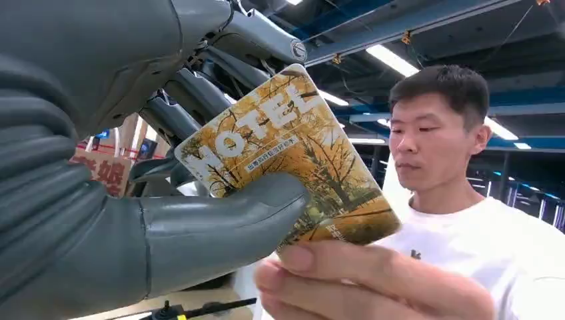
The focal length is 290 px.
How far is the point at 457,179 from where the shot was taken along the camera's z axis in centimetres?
54.3

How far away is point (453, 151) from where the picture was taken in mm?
513

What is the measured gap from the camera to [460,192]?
1.785ft

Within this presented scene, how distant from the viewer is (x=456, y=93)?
49.7 centimetres

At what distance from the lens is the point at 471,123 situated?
50.5cm

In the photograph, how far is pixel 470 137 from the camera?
0.51m

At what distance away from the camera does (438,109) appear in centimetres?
50.6

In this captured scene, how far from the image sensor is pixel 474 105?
49.9 cm

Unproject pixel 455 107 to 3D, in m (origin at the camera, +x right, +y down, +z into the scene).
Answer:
(0.303, -0.096, 0.500)

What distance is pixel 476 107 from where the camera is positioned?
0.50 m
